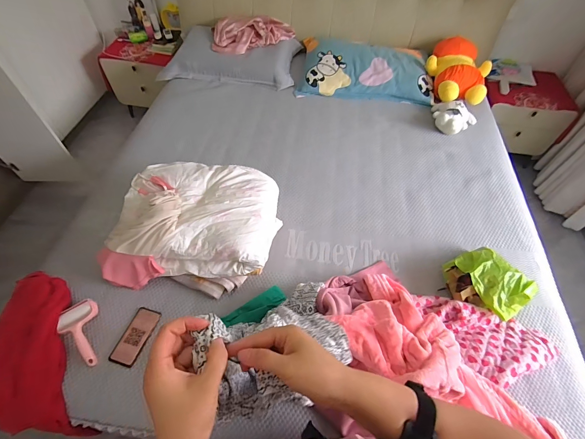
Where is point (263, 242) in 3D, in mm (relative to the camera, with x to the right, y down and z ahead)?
(-89, 71, 925)

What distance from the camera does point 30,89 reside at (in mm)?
1676

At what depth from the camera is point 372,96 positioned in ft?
5.161

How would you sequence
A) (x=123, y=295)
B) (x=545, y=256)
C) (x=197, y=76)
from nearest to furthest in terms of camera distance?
(x=123, y=295), (x=545, y=256), (x=197, y=76)

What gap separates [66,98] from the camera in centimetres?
190.5

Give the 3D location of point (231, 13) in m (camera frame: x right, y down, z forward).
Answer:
(-0.343, -1.163, 1.726)

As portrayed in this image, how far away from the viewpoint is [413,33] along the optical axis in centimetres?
171.3

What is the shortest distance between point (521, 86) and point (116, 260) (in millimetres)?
2236

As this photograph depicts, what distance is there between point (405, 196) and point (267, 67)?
100.9 centimetres

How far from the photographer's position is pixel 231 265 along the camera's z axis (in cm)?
88.7

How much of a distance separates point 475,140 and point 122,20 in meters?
2.264

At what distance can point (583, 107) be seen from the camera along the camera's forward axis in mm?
1737

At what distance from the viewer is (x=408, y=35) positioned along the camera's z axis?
172.1 centimetres

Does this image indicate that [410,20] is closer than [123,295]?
No

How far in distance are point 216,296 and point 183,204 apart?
11.85 inches

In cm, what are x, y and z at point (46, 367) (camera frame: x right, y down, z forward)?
(-63.2, 38.2, 78.6)

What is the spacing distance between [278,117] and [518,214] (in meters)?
1.090

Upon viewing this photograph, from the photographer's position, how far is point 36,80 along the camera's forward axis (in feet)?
5.593

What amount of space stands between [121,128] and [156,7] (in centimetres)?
79.6

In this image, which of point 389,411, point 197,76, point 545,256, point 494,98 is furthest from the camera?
point 494,98

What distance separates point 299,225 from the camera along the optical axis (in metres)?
1.124

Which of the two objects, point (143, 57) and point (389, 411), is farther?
point (143, 57)

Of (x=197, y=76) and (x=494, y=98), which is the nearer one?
(x=197, y=76)
